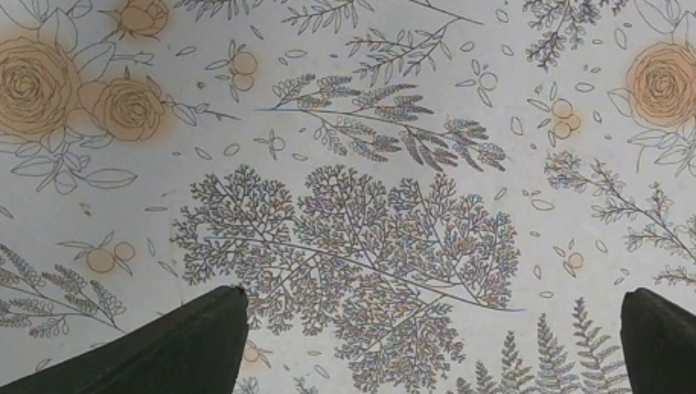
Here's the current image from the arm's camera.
### From the camera, how far is the spot at pixel [125, 119]?
(a) 294mm
(b) 106mm
(c) 177mm
(d) 490mm
(a)

### Not the pixel distance, the real one: how far is the spot at pixel [0, 266] from the spot at pixel [264, 78]?
(a) 78mm
(b) 43mm
(c) 139mm
(d) 24mm
(c)

### At what distance from the camera does the spot at pixel [338, 343] appear?
(a) 305mm
(b) 156mm
(c) 1171mm
(d) 598mm
(a)

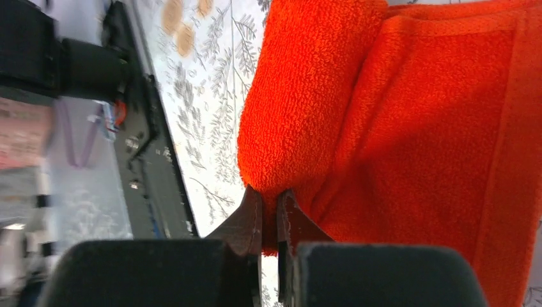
### From the camera, how far is the spot at pixel [281, 193]?
(a) 124mm
(b) 79mm
(c) 304mm
(d) 194mm
(a)

### Not the pixel distance, the real one: how far is the spot at pixel [151, 105] from the spot at pixel [489, 285]?
(a) 308mm
(b) 187mm
(a)

### At what distance from the camera does the spot at pixel [111, 107] appear?
(a) 223mm
(b) 90mm
(c) 142mm
(d) 352mm
(d)

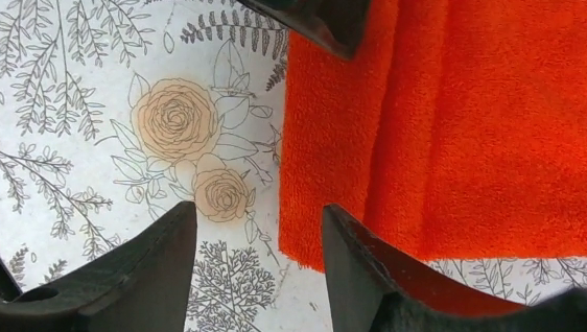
### From the camera, how far is the spot at pixel [144, 282]?
(a) 150mm
(b) 84mm
(c) 47mm
(b)

### Not the pixel distance, the real one: how far is the spot at pixel [64, 256] from the spot at pixel [144, 282]?
(a) 161mm
(b) 91mm
(c) 499mm
(d) 283mm
(a)

### At what distance from the camera does the spot at pixel [266, 175] appear?
(a) 56mm
(b) 423mm
(c) 110mm
(d) 216mm
(d)

